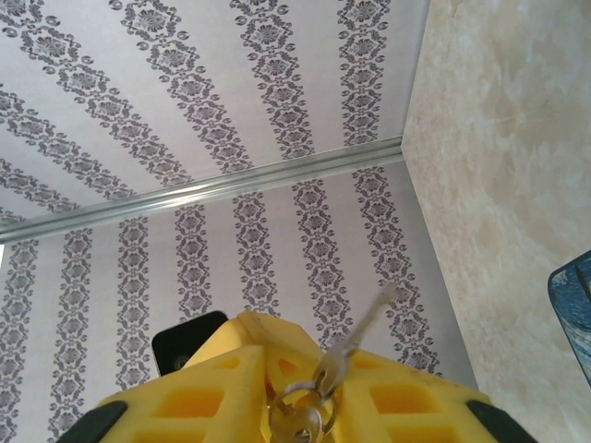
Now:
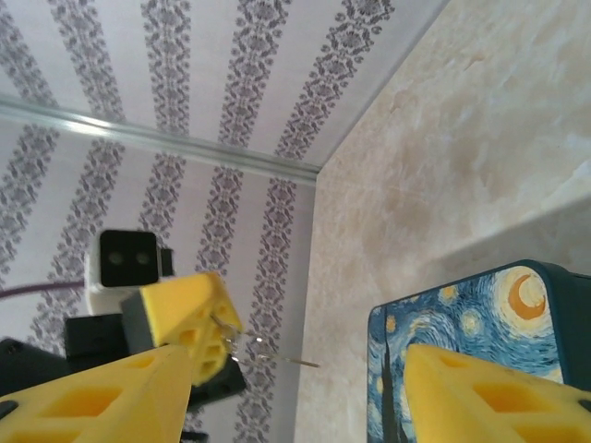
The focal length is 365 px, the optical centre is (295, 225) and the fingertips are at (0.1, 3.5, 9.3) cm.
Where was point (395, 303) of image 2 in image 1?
[589, 256]
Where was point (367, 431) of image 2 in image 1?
out of view
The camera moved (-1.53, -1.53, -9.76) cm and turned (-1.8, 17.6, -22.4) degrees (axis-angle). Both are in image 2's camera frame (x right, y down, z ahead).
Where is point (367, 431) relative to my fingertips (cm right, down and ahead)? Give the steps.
Same point in image 1: out of view, so can't triangulate
Estimated depth: about 27.7 cm
Right of the camera: about 5.6 cm
Down from the camera: about 15.9 cm
Offset = (right, down, depth) - fingertips = (5.6, 15.9, 27.7) - (0.1, 3.5, 9.3) = (5.5, 12.4, 18.4) cm
Between the fingers? no
